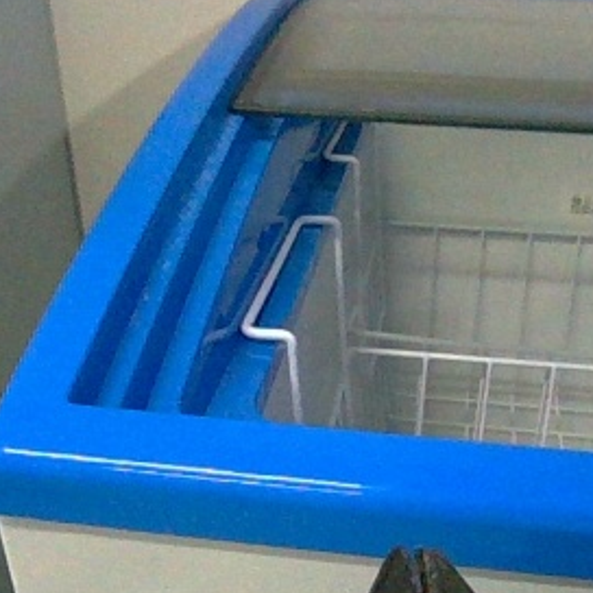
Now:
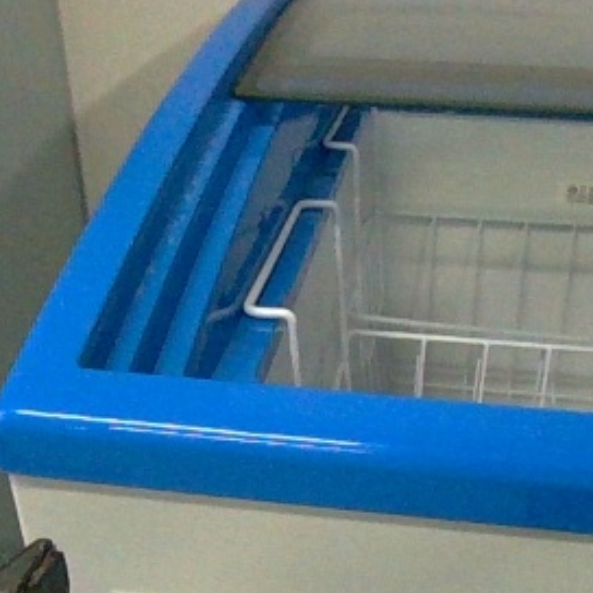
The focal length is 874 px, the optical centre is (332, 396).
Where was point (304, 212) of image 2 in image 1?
[304, 228]
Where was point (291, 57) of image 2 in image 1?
[290, 70]
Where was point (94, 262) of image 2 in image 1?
[86, 289]
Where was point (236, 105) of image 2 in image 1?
[234, 119]
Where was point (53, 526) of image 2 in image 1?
[42, 569]
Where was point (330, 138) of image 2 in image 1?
[330, 150]
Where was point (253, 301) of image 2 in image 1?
[252, 322]
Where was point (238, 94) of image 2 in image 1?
[237, 108]
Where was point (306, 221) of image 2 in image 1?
[306, 237]
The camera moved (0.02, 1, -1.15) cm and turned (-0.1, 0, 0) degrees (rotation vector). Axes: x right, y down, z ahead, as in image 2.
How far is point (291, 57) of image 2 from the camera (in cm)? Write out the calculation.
Same point in image 1: (290, 70)
Lens distortion: small
Corrected for the turn = (290, 70) rotated by (0.1, 0, 0) degrees = (290, 68)
Parallax in y = 68 − 57 = 11 px
Pixels from centre = 68 − 396 = -328 px
Depth = (focal length × move down − pixels from centre × move ahead) ÷ parallax = (874 × 1 − (-328) × (-1.15)) ÷ 11 = (874 − 377.2) ÷ 11 = 496.8 ÷ 11 = 45.2 cm
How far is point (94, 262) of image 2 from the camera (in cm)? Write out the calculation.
Same point in image 1: (86, 289)
Lens distortion: small
Corrected for the turn = (86, 289) rotated by (0.1, 0, 0) degrees = (86, 287)
Parallax in y = 287 − 262 = 25 px
Pixels from centre = 287 − 396 = -109 px
Depth = (focal length × move down − pixels from centre × move ahead) ÷ parallax = (874 × 1 − (-109) × (-1.15)) ÷ 25 = (874 − 125.35) ÷ 25 = 748.65 ÷ 25 = 29.9 cm
